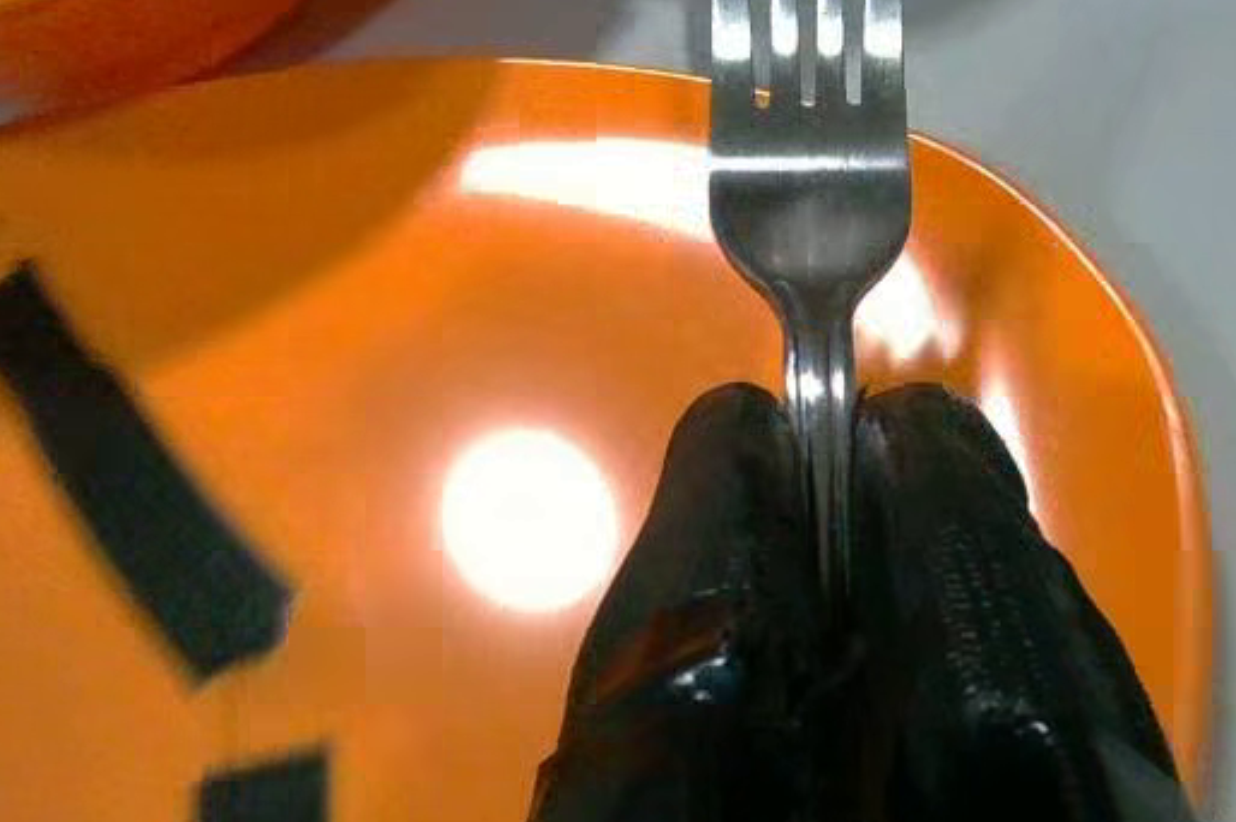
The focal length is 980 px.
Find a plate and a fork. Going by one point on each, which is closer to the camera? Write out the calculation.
Plate: at (409, 308), depth ≈ 16.6 cm
Fork: at (811, 167), depth ≈ 11.6 cm
Compare the depths: 11.6 < 16.6
Closer to the camera: fork
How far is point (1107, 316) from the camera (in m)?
0.14
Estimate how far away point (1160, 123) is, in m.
0.18
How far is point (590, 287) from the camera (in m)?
0.16
